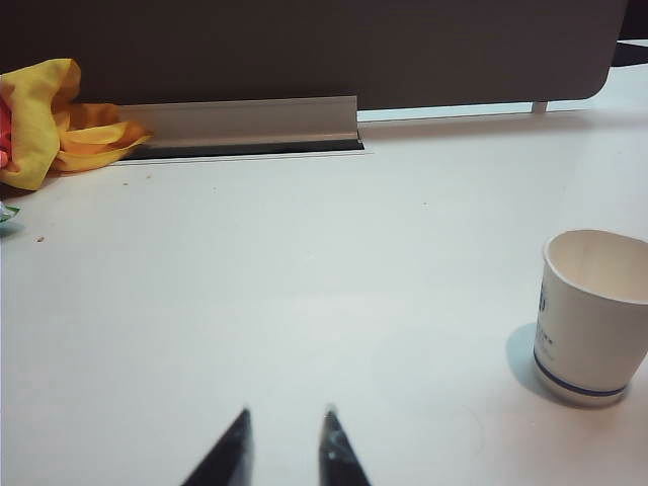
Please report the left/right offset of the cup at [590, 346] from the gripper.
Right 145 millimetres

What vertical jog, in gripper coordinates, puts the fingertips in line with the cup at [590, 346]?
Down 87 millimetres

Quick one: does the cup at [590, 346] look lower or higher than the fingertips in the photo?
Higher

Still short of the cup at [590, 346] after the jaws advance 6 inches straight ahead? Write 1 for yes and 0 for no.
0

